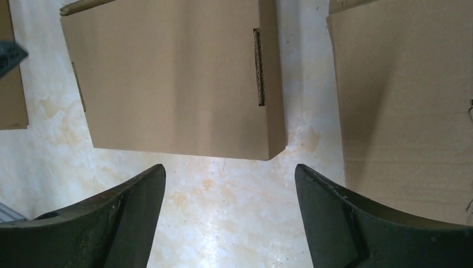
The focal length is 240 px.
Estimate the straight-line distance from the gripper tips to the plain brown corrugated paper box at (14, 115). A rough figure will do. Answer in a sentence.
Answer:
The plain brown corrugated paper box at (14, 115) lies roughly 38 centimetres from the fingertips.
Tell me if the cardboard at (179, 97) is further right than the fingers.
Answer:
nope
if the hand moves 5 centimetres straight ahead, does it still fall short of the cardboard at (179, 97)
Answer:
yep
